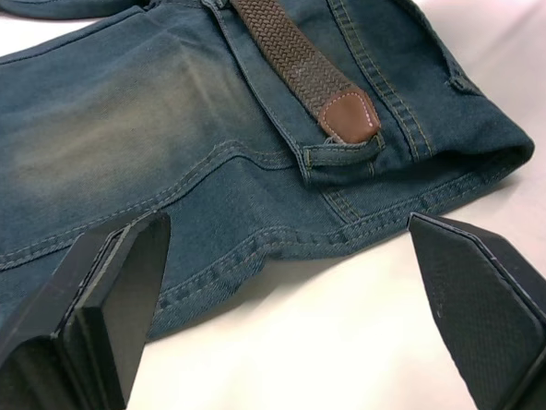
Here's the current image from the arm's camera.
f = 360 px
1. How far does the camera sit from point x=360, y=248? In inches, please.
7.3 in
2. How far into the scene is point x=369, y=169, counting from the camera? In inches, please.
7.8 in
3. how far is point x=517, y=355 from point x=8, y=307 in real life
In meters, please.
0.234 m
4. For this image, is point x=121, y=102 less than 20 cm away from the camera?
no
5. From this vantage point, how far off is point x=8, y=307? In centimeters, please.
19.7 cm
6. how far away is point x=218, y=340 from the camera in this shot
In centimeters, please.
17.9 cm
